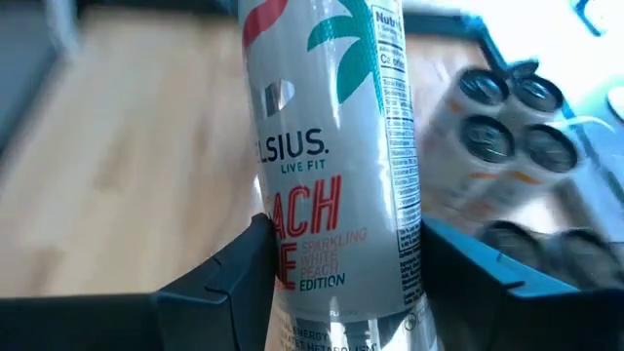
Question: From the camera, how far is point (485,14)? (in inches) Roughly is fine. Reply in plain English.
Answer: Point (485,14) sits 26 inches from the camera.

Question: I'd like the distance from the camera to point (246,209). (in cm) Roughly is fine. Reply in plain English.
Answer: Point (246,209) is at a depth of 38 centimetres.

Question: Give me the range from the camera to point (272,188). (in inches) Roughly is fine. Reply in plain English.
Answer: Point (272,188) sits 4 inches from the camera.

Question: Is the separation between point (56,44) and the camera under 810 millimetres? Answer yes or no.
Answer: Yes

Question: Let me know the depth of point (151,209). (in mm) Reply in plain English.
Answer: The camera is separated from point (151,209) by 366 millimetres.

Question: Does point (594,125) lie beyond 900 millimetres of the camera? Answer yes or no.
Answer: No

